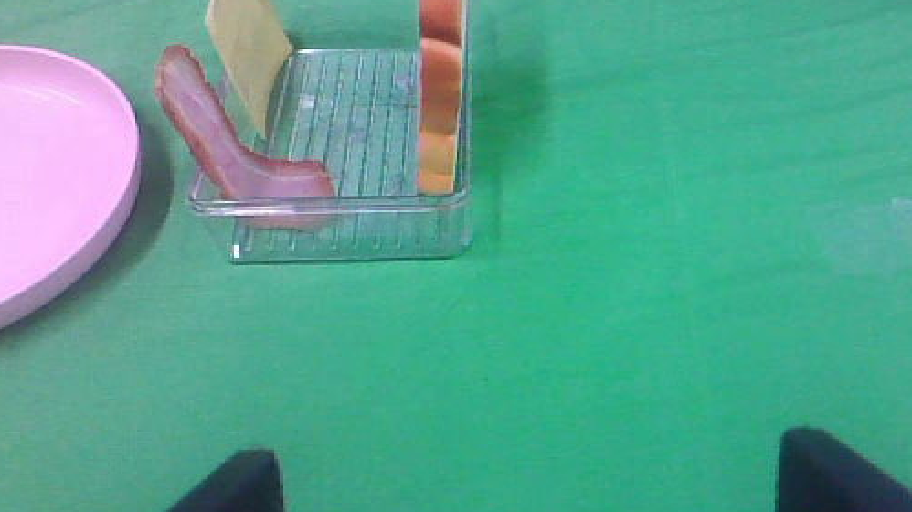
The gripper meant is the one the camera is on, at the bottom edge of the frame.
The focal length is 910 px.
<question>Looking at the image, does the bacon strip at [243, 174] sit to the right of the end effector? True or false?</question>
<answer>false</answer>
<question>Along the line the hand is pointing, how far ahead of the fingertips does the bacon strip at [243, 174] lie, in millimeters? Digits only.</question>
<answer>366</answer>
